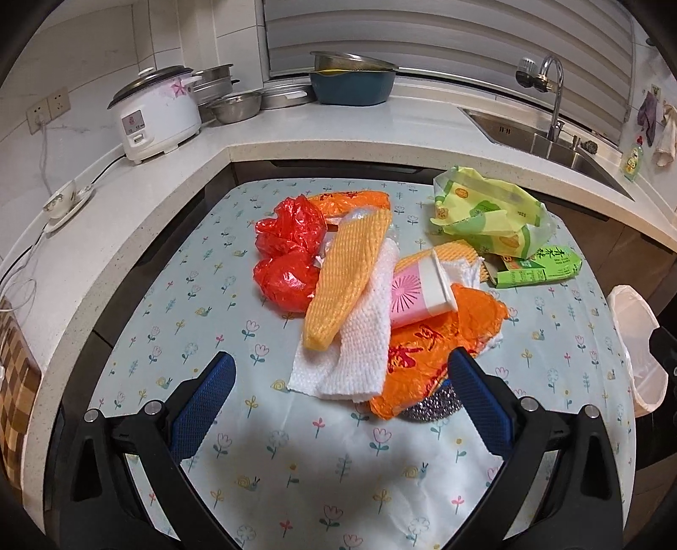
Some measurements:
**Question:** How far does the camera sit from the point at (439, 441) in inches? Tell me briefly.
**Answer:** I'd say 6.7 inches.

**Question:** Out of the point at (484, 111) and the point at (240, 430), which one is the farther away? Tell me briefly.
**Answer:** The point at (484, 111) is more distant.

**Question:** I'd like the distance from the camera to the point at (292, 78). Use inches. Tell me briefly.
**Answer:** The point at (292, 78) sits about 32.4 inches away.

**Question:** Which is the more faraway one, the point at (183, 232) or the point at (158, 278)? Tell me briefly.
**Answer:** The point at (183, 232) sits farther back.

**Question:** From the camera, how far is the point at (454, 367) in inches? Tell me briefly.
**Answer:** Somewhere near 4.1 inches.

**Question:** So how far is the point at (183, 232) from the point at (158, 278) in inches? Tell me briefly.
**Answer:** Just about 3.9 inches.

